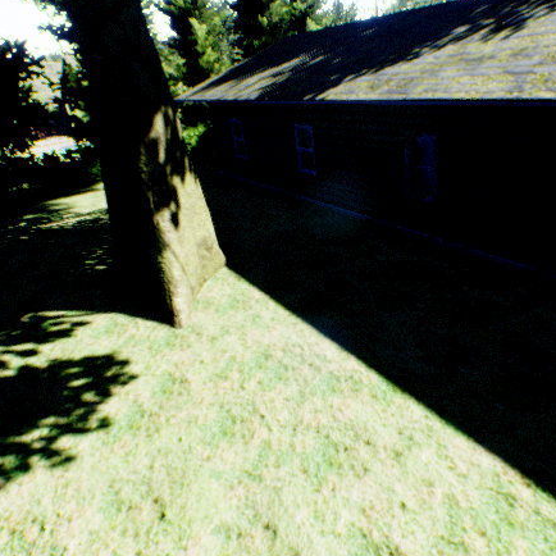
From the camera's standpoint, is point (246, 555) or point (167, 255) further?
point (167, 255)

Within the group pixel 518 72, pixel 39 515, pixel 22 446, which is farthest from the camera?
pixel 518 72

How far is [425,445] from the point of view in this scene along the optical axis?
492 cm

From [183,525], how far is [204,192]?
48.3 feet

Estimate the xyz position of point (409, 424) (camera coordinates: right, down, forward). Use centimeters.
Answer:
(175, 192, 524)

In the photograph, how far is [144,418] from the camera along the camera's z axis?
619 centimetres

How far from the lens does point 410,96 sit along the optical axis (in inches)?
306

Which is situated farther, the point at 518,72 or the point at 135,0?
the point at 135,0

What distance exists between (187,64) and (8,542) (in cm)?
2577

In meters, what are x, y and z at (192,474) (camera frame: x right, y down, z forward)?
(-0.99, 2.38, 5.18)

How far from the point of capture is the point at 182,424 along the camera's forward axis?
595 centimetres

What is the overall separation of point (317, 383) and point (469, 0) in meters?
12.7

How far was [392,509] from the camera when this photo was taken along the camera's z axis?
4303 millimetres

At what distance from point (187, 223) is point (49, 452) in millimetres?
4877

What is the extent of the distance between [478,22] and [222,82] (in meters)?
10.8

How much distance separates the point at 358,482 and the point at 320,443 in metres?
0.71

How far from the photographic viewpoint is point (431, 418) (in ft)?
17.3

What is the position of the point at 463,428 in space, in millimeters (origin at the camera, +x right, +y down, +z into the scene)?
(2387, 1927, 5031)

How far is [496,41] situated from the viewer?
817 cm

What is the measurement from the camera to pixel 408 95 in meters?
7.87

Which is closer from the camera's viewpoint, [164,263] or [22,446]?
[22,446]

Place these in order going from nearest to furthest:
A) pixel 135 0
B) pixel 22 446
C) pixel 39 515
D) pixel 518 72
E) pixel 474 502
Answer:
1. pixel 474 502
2. pixel 39 515
3. pixel 22 446
4. pixel 518 72
5. pixel 135 0

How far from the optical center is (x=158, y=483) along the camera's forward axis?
516 centimetres
